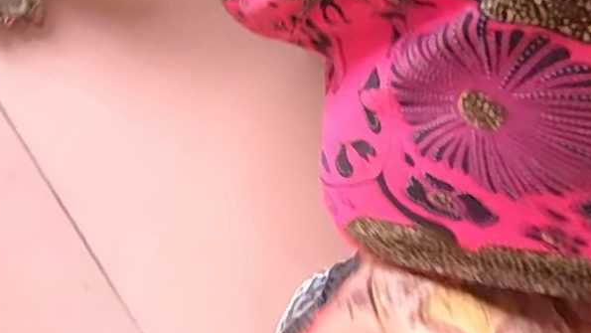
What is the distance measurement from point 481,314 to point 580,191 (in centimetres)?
9.8

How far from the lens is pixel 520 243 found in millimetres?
245

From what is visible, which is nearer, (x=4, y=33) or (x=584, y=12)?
(x=584, y=12)

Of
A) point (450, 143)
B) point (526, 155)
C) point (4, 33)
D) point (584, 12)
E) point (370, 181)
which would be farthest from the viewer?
point (4, 33)

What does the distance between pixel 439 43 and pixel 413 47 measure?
1.9cm

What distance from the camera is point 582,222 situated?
21.7 centimetres

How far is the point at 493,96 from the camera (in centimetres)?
20.3

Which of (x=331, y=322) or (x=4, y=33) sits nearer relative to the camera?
(x=331, y=322)

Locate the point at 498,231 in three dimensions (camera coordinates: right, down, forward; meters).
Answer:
(0.079, 0.024, 0.247)

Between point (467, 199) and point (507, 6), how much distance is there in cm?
9.6

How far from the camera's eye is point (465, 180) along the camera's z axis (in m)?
0.238

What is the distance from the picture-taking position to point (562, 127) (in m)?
0.190

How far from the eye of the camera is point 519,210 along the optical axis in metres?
0.230

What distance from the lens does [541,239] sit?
23.6 centimetres

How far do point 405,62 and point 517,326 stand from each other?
5.42 inches

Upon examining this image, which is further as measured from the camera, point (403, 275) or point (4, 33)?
point (4, 33)

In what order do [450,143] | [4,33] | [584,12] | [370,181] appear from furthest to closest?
1. [4,33]
2. [370,181]
3. [450,143]
4. [584,12]

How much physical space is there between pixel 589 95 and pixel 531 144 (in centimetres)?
3.0

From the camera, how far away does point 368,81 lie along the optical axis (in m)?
0.262

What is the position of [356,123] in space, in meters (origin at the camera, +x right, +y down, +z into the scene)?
(0.028, -0.022, 0.283)

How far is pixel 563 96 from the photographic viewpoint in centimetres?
18.2

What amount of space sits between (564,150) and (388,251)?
12.3 centimetres

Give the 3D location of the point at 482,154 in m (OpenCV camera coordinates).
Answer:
(0.067, -0.006, 0.221)
